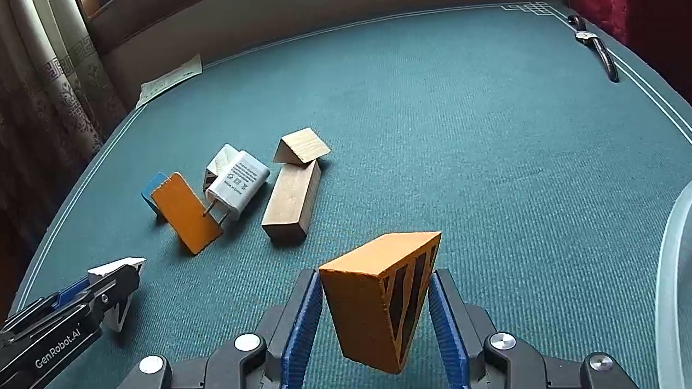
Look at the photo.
With pixel rows counted downward from the top edge, which has the smaller row number, the long wooden block at <289, 209> or the wooden triangular block at <301, 147>? Return JSON. -> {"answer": "the wooden triangular block"}
To protect a centred gripper from the orange block at <173, 196>, on which side should a bumper pad go, right or left? Return JSON. -> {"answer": "left"}
In a horizontally mirrored copy of this shot, the orange block at <173, 196> sits on which side of the wooden triangular block at <301, 147>, left or right? Return JSON. -> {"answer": "right"}
